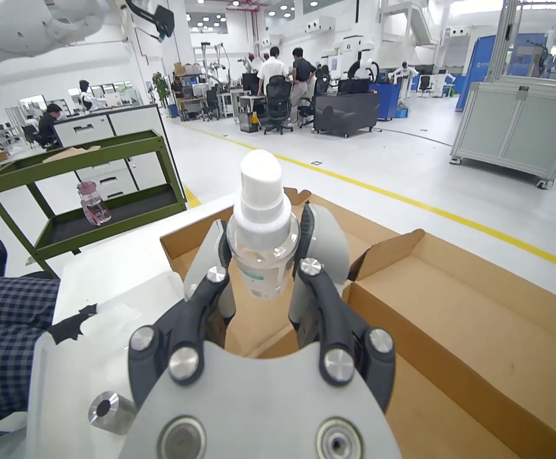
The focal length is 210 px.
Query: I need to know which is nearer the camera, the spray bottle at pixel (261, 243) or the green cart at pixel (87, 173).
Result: the spray bottle
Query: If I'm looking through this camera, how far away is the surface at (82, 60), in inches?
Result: 181.7 in
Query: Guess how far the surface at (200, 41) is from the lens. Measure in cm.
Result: 517.3 cm
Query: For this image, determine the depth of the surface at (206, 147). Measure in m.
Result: 3.431 m
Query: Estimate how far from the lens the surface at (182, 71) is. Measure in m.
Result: 5.104 m
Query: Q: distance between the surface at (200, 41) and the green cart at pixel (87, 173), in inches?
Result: 224.5 in
